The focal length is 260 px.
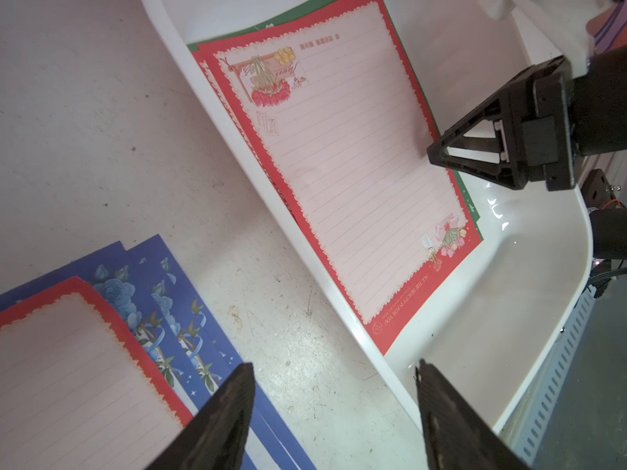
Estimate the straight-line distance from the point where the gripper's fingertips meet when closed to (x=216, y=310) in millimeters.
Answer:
120

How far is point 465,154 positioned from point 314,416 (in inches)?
9.99

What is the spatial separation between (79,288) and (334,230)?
166 millimetres

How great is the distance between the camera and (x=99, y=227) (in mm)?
170

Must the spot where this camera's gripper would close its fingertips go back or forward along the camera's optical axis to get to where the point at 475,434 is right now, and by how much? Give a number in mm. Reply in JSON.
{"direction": "back", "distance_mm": 35}

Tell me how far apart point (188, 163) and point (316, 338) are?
0.154 metres

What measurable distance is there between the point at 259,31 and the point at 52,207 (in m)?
0.173

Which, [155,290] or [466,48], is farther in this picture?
[466,48]

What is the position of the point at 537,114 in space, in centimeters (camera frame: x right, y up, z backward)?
(14.2, 7.2, -15.4)

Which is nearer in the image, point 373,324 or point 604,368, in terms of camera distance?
point 373,324

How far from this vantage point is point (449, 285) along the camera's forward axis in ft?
0.836

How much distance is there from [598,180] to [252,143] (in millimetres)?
484

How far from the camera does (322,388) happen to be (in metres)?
0.214

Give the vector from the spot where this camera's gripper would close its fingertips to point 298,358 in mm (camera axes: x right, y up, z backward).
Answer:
(-19, -41, -112)

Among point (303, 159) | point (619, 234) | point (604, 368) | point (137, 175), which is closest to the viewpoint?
point (137, 175)

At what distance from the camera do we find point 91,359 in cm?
16.7

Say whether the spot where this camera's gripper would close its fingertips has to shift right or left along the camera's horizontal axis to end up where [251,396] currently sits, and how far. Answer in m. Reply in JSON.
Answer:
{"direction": "left", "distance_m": 0.030}

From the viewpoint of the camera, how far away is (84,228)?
6.62 inches

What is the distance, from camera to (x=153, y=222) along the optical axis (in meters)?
0.179

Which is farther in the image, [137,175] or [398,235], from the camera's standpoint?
[398,235]

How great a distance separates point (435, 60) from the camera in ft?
0.801

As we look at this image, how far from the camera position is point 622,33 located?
0.380 meters

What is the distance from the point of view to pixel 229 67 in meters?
0.192

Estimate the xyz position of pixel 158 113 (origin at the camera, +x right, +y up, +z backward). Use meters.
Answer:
(-0.102, 0.075, -0.181)

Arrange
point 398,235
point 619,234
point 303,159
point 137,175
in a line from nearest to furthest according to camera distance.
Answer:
point 137,175
point 303,159
point 398,235
point 619,234

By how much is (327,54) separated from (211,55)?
0.091 m

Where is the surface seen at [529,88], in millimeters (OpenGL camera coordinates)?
(139, 88, -156)
